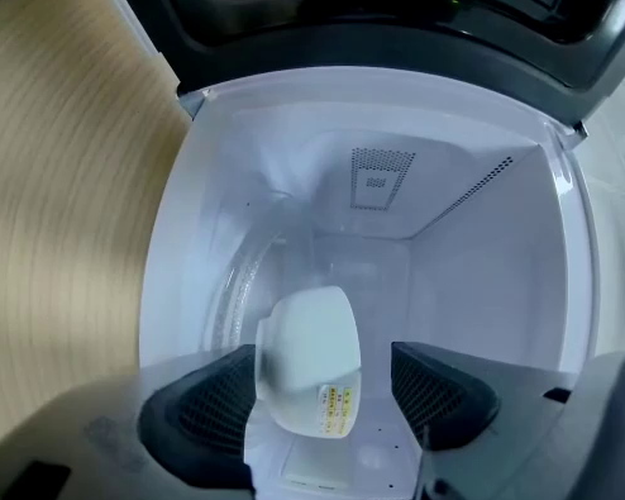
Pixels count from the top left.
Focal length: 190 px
Prompt: Would you say the surface at [201, 89] or the surface at [339, 247] is farther from the camera?
Response: surface at [339, 247]

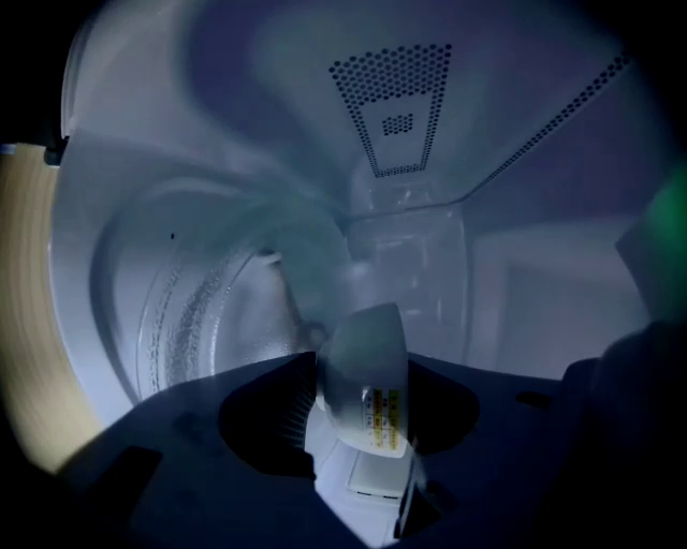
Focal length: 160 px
Prompt: Would you say the white bowl located at [363, 369] or the surface at [428, 243] is farther from the camera?
Response: surface at [428, 243]

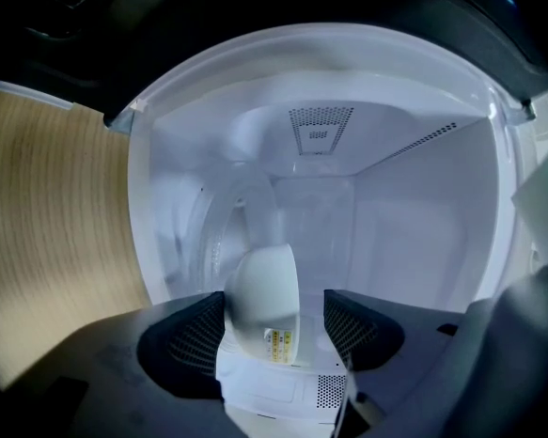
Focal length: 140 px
Prompt: Would you say the surface at [263, 348] or the surface at [337, 221] is farther from the camera?
Response: surface at [337, 221]

